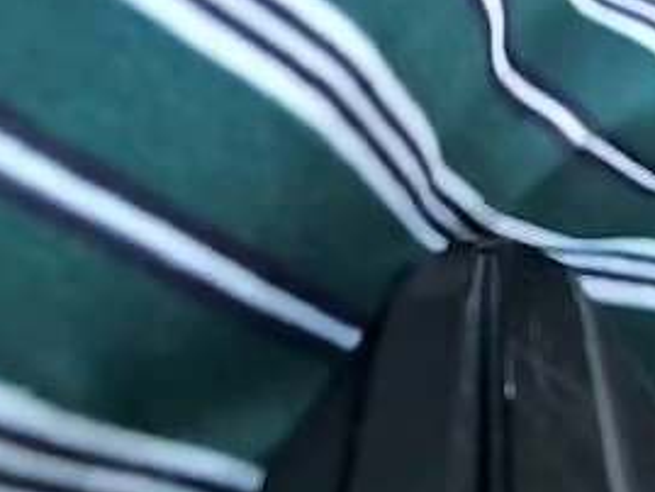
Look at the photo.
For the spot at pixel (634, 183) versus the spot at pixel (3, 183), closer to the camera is the spot at pixel (3, 183).
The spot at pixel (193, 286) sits 8.0 cm from the camera.
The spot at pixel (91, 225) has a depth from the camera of 7.8 cm.
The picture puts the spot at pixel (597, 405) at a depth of 6.2 cm.
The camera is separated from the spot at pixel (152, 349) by 8.0 cm.
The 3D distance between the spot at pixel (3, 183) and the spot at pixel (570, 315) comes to 5.7 cm.
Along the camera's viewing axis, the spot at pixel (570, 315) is 7.1 cm out.
